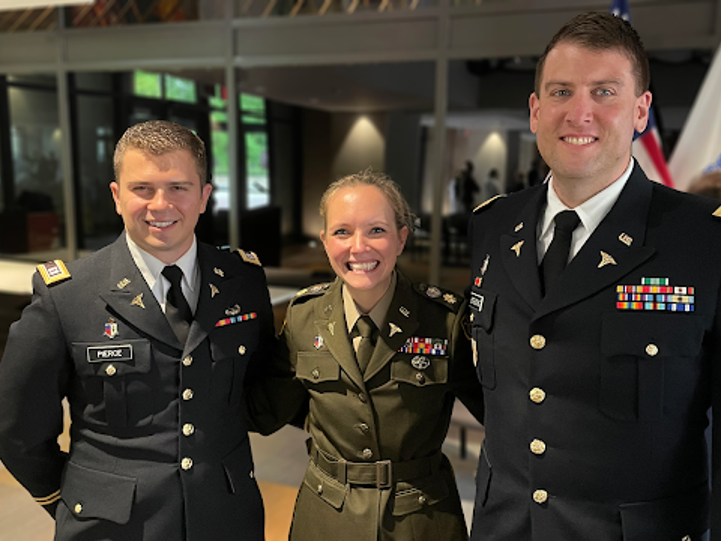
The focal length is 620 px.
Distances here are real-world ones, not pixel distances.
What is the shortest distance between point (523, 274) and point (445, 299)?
0.36 m

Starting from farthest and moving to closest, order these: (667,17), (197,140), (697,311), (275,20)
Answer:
1. (275,20)
2. (667,17)
3. (197,140)
4. (697,311)

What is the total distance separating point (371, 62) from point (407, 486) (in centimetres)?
364

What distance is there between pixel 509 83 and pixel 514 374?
326cm

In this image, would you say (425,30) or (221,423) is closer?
(221,423)

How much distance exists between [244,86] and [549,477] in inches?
174

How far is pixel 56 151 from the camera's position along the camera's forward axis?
5782 millimetres

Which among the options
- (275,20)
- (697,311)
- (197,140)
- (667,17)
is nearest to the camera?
(697,311)

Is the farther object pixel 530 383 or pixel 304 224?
pixel 304 224

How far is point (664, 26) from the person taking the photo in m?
3.68

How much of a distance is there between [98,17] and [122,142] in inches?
187

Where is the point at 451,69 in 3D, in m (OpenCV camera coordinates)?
(0.63, -1.39, 4.26)

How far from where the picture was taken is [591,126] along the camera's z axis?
1106mm

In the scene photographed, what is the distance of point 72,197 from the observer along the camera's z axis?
578 centimetres

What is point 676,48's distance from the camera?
3.66 m

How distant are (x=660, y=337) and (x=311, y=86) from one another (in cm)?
407

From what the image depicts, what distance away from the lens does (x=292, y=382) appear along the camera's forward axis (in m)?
1.63

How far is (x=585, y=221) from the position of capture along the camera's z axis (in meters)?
1.20

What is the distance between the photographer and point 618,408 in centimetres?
114

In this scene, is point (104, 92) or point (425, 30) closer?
point (425, 30)

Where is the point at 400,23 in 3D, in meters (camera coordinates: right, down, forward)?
(0.29, -1.76, 4.38)

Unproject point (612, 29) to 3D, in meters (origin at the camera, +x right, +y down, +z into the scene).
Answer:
(0.46, -0.44, 1.10)

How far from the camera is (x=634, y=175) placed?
1220mm
